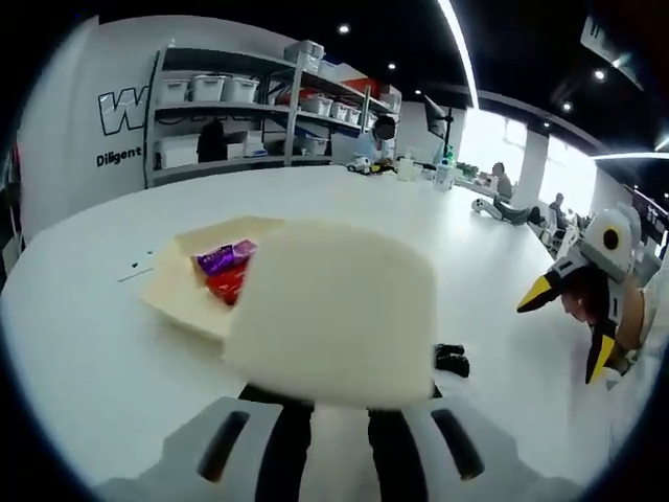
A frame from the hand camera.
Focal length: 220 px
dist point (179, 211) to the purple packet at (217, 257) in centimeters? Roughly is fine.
28 centimetres
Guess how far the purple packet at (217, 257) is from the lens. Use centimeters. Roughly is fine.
20 centimetres
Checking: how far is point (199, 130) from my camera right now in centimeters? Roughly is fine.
174 centimetres
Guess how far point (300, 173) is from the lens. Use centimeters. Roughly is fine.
90 centimetres
